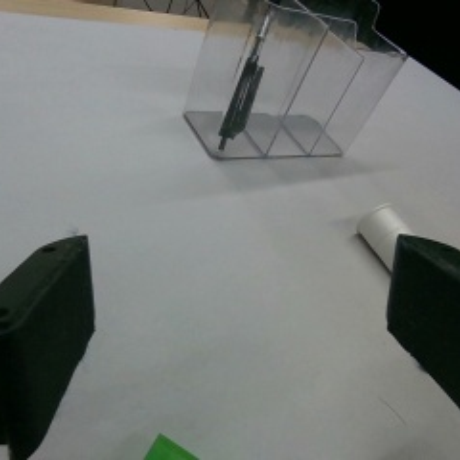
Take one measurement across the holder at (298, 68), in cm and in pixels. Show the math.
Real span ≈ 13.8 cm
Edges: (192, 79), (391, 79)
Span in pixels = 391 − 192 = 199 px
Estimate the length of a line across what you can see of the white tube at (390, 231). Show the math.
Real span ≈ 2.2 cm
Edges: (372, 246), (402, 222)
Span in pixels = √((402 − 372)² + (246 − 222)²) = 38 px
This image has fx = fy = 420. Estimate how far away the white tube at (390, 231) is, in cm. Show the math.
Depth = focal length × real span / span in pixels = 420 × 2.2 / 38 = 24.3 cm
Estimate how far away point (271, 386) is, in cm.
17.3
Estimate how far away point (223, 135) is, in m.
0.268
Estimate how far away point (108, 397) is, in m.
0.150
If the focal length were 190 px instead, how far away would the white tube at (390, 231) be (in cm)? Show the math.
Depth = focal length × real span / span in pixels = 190 × 2.2 / 38 = 11.0 cm
